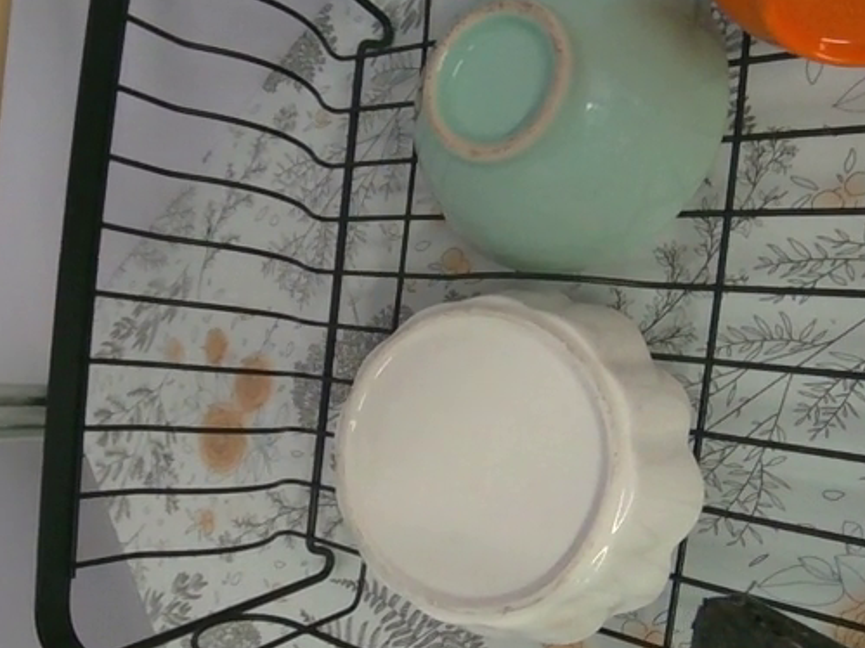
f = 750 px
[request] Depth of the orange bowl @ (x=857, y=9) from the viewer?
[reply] It's roughly 19.1 centimeters from the lens.
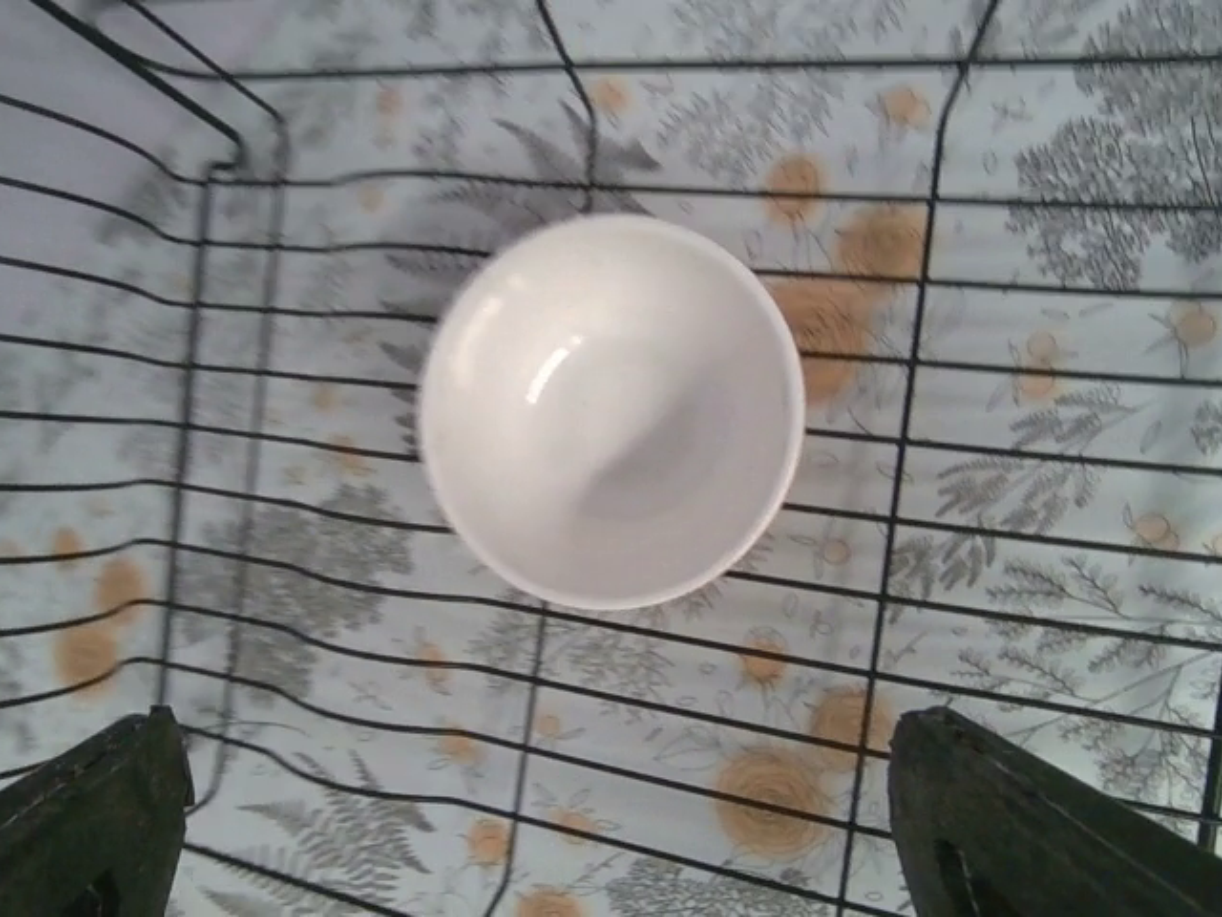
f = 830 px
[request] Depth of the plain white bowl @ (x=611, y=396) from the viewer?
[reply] It's roughly 30.9 centimeters from the lens.
